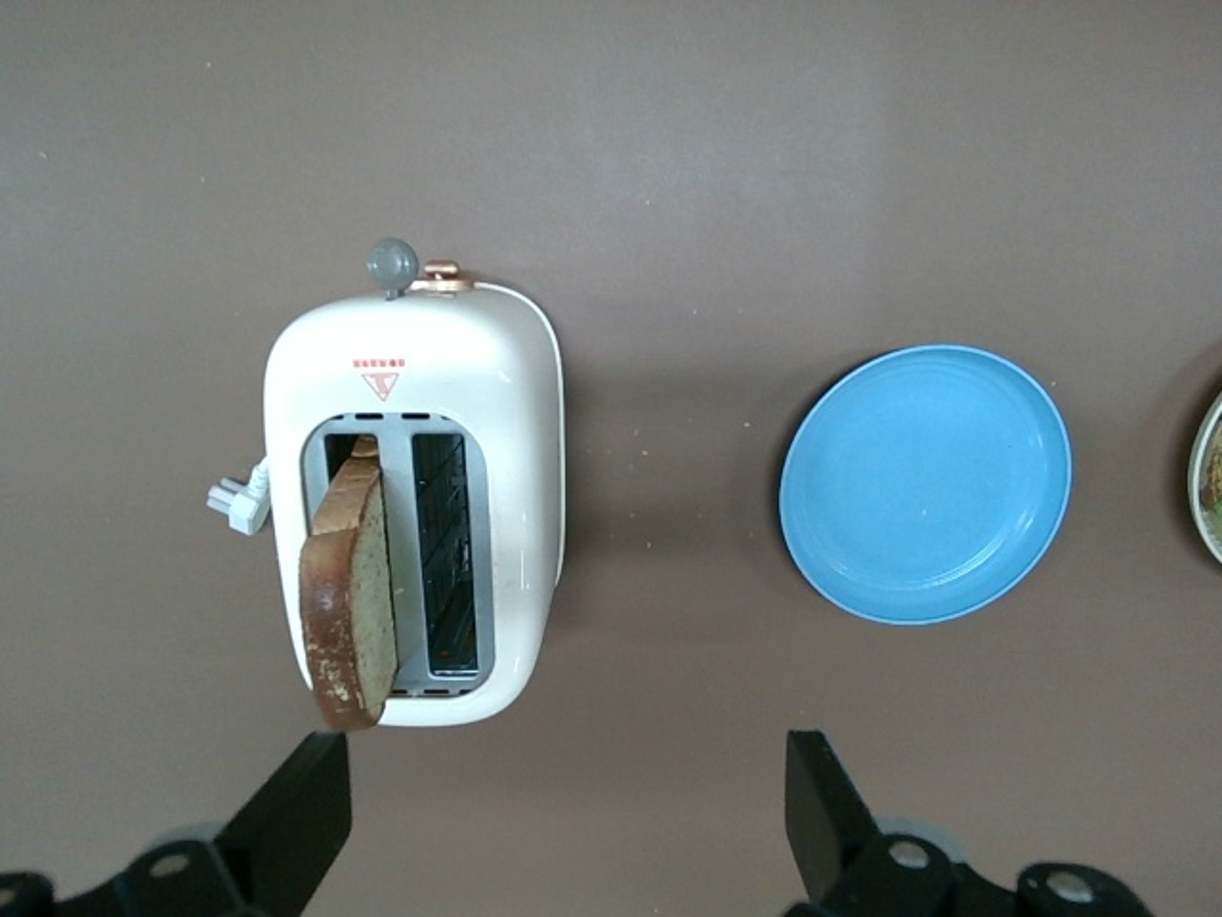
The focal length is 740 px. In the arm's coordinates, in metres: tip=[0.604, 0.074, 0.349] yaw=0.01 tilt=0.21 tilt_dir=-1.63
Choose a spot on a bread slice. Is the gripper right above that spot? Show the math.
Bread slice: pixel (346, 564)
Spot straight below the gripper: (608, 404)
Gap right in the picture ~ -0.101 m
Gap up in the picture ~ -0.016 m
Picture right, in the arm's axes = (cos(yaw), sin(yaw)) = (cos(0.01), sin(0.01)) = (1.000, 0.010)
Picture up, in the arm's axes = (-sin(yaw), cos(yaw)) = (-0.010, 1.000)
Move = gap right * picture right + gap up * picture up = -0.101 * (1.000, 0.010) + (-0.016) * (-0.010, 1.000) = (-0.101, -0.017) m
Target = tip + move = (0.604, 0.074) + (-0.101, -0.017) = (0.503, 0.057) m
Length of the move = sqrt((-0.101)**2 + (-0.017)**2) = 0.102 m
Lined up (within 0.02 m)? 0.102 >= 0.02, so no
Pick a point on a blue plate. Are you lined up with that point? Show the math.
Blue plate: pixel (927, 469)
Spot straight below the gripper: (608, 404)
Gap right in the picture ~ 0.223 m
Gap up in the picture ~ -0.049 m
Picture right, in the arm's axes = (cos(yaw), sin(yaw)) = (cos(0.01), sin(0.01)) = (1.000, 0.010)
Picture up, in the arm's axes = (-sin(yaw), cos(yaw)) = (-0.010, 1.000)
Move = gap right * picture right + gap up * picture up = 0.223 * (1.000, 0.010) + (-0.049) * (-0.010, 1.000) = (0.223, -0.047) m
Target = tip + move = (0.604, 0.074) + (0.223, -0.047) = (0.827, 0.027) m
Length of the move = sqrt(0.223**2 + (-0.047)**2) = 0.228 m
Lined up (within 0.02 m)? 0.228 >= 0.02, so no
